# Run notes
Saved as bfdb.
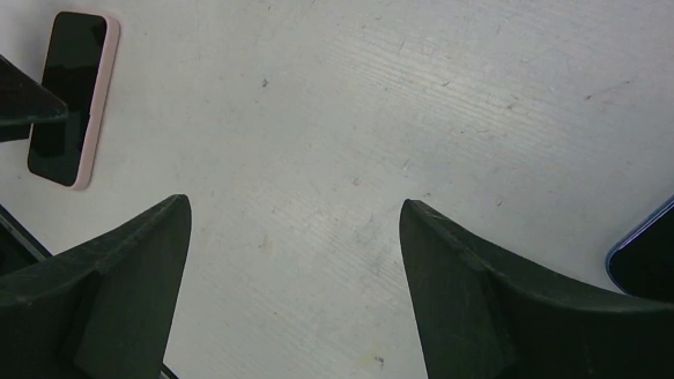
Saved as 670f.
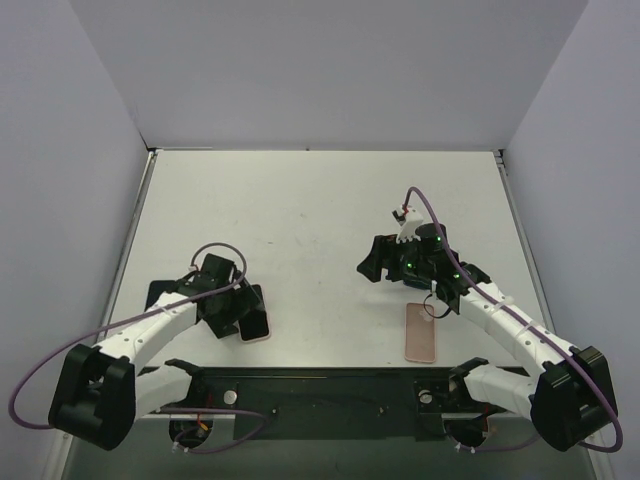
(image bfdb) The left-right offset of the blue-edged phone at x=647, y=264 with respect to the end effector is 16.0 centimetres to the right.
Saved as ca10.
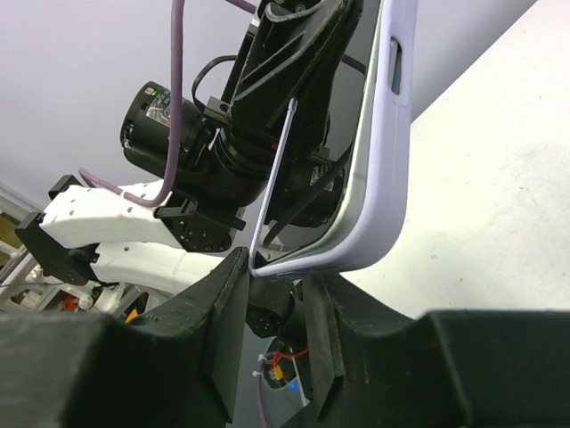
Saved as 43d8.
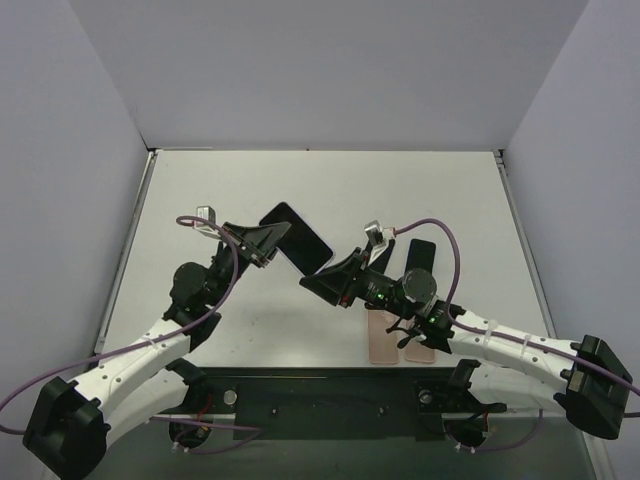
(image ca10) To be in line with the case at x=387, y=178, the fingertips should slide 2.8 centimetres to the right.
